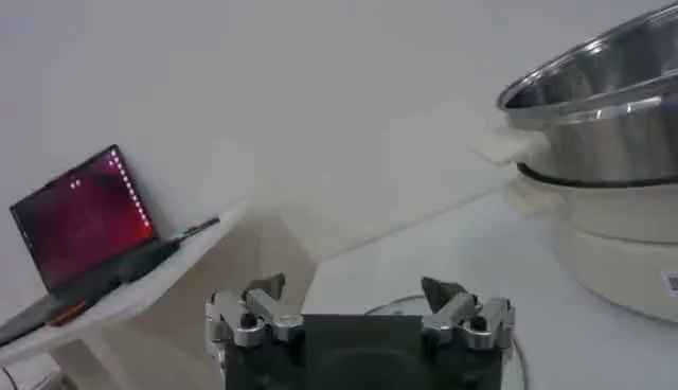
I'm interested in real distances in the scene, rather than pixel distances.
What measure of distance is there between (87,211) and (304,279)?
579 mm

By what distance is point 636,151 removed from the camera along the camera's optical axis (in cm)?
24.6

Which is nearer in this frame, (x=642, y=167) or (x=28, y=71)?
(x=642, y=167)

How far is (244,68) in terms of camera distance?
0.724m

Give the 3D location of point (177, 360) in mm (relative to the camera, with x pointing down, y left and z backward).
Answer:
(502, 483, -1054)

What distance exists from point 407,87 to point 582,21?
0.301 meters

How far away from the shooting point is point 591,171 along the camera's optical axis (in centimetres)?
27.9

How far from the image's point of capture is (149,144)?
2.710ft

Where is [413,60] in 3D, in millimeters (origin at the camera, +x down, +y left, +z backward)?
(-252, -145, -655)

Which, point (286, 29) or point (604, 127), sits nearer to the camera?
point (604, 127)

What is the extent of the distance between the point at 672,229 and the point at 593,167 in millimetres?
68

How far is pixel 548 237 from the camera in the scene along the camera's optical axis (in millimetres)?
490

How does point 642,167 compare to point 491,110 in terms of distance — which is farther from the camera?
point 491,110

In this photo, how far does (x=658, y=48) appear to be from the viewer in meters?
0.400

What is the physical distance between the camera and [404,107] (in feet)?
2.250

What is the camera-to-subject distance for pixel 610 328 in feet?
1.092

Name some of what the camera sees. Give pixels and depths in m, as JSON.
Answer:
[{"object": "laptop", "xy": [85, 217], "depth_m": 0.885}]

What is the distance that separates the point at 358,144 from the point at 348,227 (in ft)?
0.626
